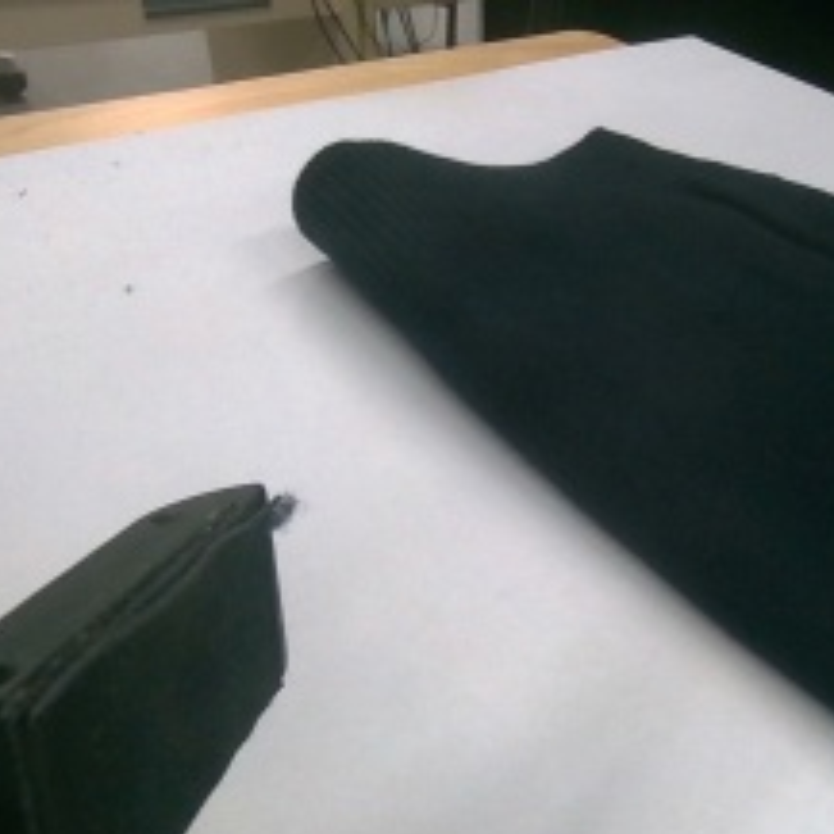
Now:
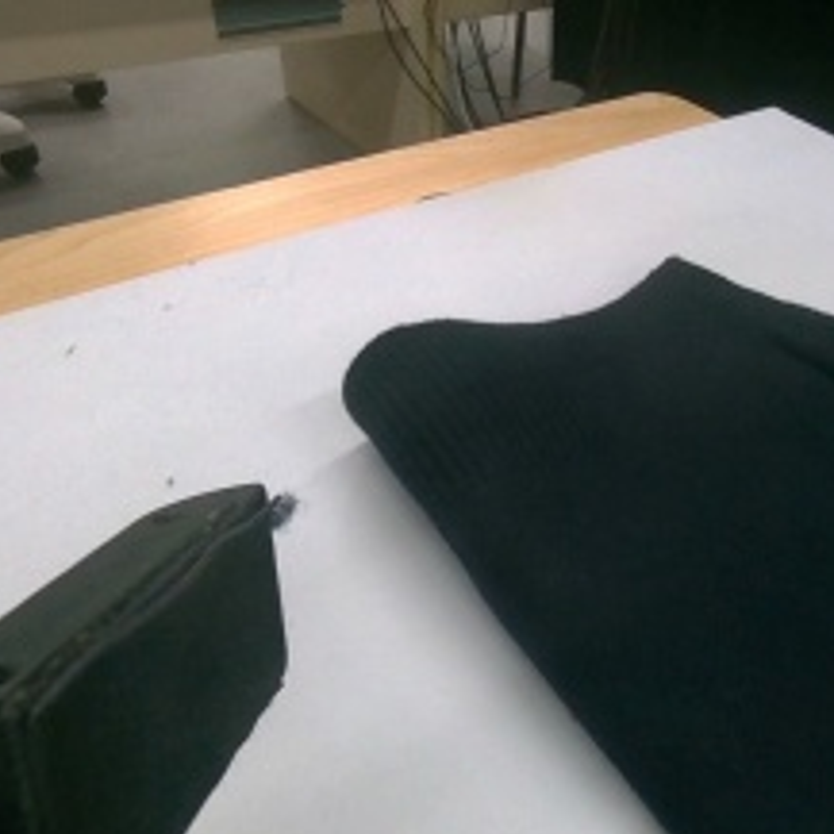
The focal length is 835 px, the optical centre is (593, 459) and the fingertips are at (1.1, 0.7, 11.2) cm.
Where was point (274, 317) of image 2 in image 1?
[223, 172]
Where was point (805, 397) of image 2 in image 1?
[731, 231]
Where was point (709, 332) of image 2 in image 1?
[638, 183]
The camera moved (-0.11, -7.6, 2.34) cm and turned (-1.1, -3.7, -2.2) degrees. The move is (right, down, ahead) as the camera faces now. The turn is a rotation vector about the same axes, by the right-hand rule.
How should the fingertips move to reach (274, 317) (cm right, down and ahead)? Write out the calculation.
In image 1: (223, 172)
Lens distortion: small
With the camera's turn undone = (223, 172) rotated by (1.1, 3.7, 2.2) degrees = (295, 149)
Parallax in y = 149 − 317 = -168 px
Pixels from centre = 149 − 459 = -310 px
Depth = (focal length × move down − pixels from centre × move ahead) / parallax = (835 × (-7.6) − (-310) × 2.34) / (-168) = (-6346 − (-725.4)) / (-168) = -5620.6 / (-168) = 33.5 cm
Right of the camera = (x − centre x) × depth / focal length = (274 − 593) × 33.5 / 835 = -12.8 cm
Down from the camera = (y − centre y) × depth / focal length = (317 − 459) × 33.5 / 835 = -5.7 cm
From the fingertips = (right, down, depth) − fingertips = (-12.8, -5.7, 33.5) − (1.1, 0.7, 11.2) = (-13.9, -6.4, 22.3) cm
Is that point where the fingertips would close? no
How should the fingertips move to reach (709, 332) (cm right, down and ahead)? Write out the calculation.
In image 1: (638, 183)
Lens distortion: small
With the camera's turn undone = (638, 183) rotated by (1.1, 3.7, 2.2) degrees = (704, 166)
Parallax in y = 166 − 332 = -166 px
Pixels from centre = 166 − 459 = -293 px
Depth = (focal length × move down − pixels from centre × move ahead) / parallax = (835 × (-7.6) − (-293) × 2.34) / (-166) = (-6346 − (-685.62)) / (-166) = -5660.38 / (-166) = 34.1 cm
Right of the camera = (x − centre x) × depth / focal length = (709 − 593) × 34.1 / 835 = 4.7 cm
Down from the camera = (y − centre y) × depth / focal length = (332 − 459) × 34.1 / 835 = -5.2 cm
From the fingertips = (right, down, depth) − fingertips = (4.7, -5.2, 34.1) − (1.1, 0.7, 11.2) = (3.6, -5.9, 22.9) cm
Is that point where the fingertips would close? no
